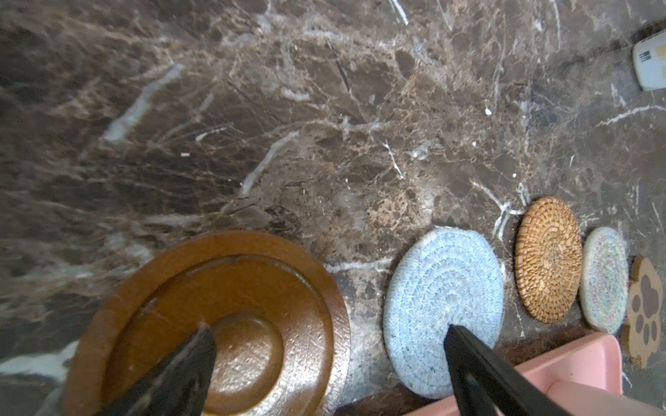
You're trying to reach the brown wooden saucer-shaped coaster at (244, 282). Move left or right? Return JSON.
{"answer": "left"}
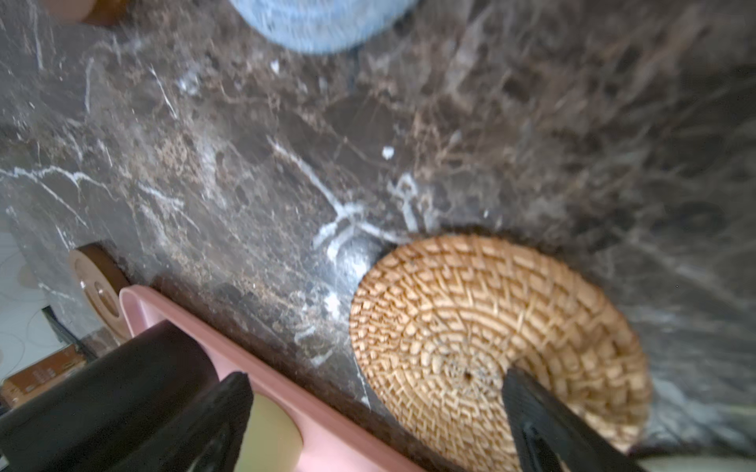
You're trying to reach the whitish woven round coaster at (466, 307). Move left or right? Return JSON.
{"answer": "right"}
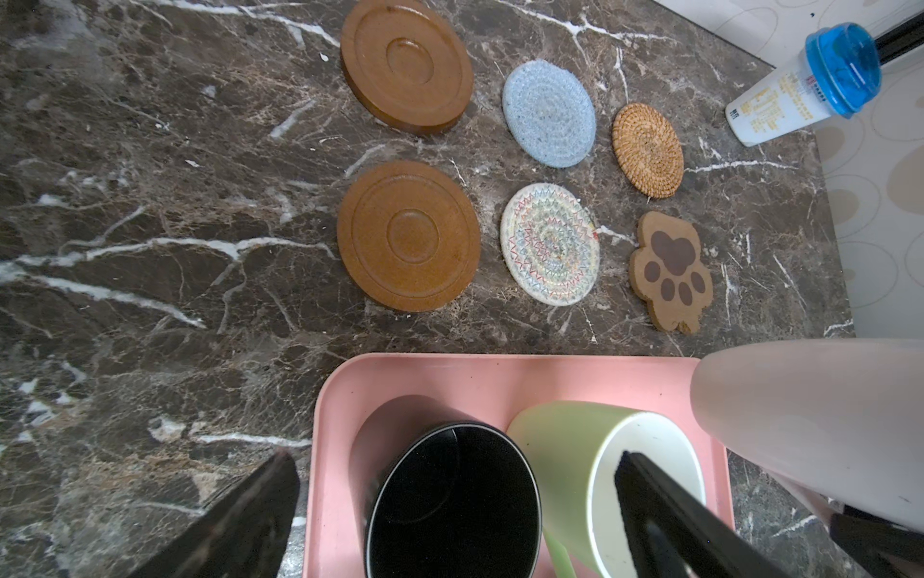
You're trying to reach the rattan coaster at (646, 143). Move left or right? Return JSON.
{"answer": "right"}
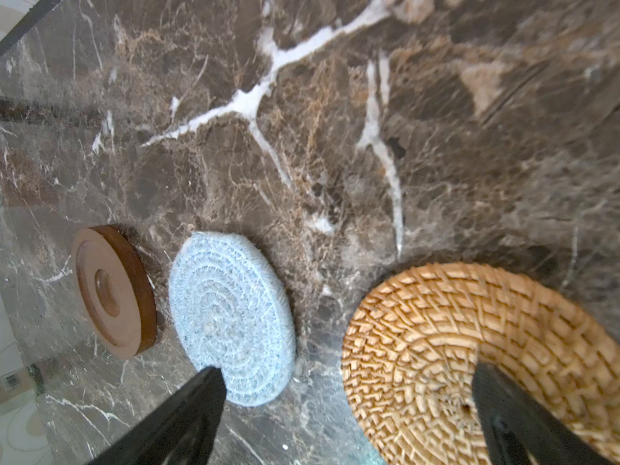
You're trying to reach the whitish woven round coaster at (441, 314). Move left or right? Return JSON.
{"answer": "right"}
